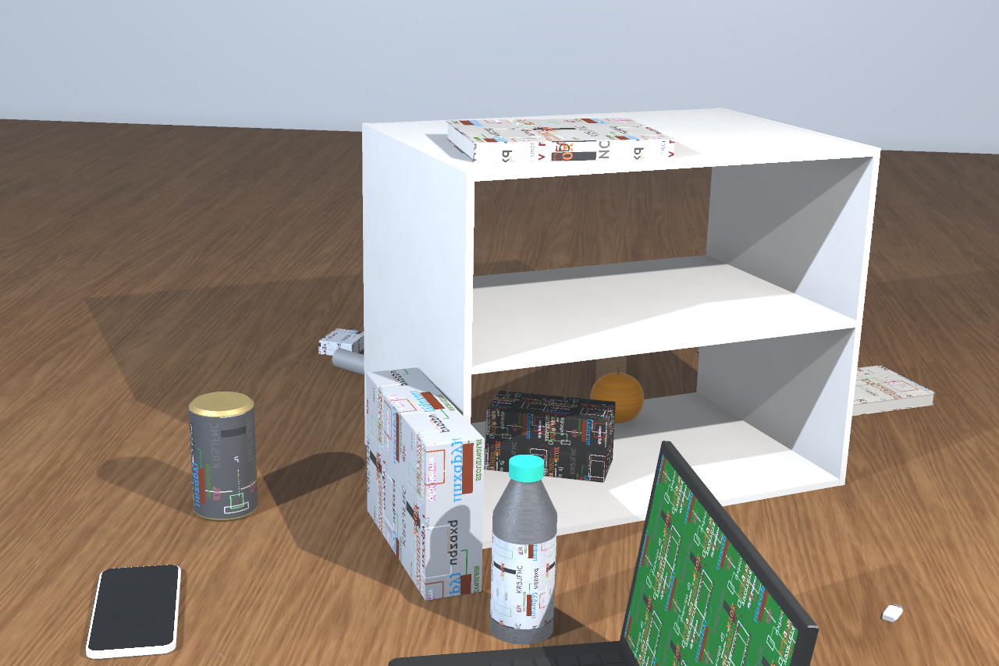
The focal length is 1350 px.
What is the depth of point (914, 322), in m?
2.133
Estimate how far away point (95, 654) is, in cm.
113.4
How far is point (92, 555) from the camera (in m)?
1.317
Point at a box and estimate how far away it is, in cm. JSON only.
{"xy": [425, 482], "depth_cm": 120.9}
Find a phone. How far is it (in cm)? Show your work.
Position in the image: (135, 612)
Edge pixels: (93, 612), (178, 612)
Apparent size = 178 - 93 = 85 px
True size ≈ 7.5 cm
Depth = focal length × true size / apparent size = 1350 × 7.5 / 85 = 119.1 cm
